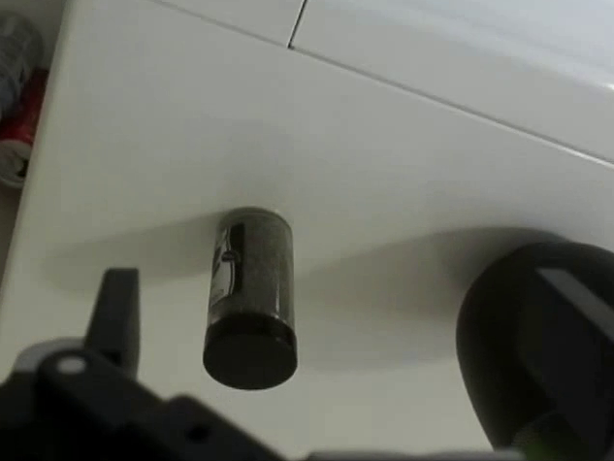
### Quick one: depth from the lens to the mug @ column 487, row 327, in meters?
~0.377 m

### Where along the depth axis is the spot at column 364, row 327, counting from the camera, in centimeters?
~45.6 cm

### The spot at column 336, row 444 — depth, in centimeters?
~54.3 cm

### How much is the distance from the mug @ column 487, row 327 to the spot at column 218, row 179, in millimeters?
~155 mm

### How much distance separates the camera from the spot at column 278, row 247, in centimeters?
~37.1 cm

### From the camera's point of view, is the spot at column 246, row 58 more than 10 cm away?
yes

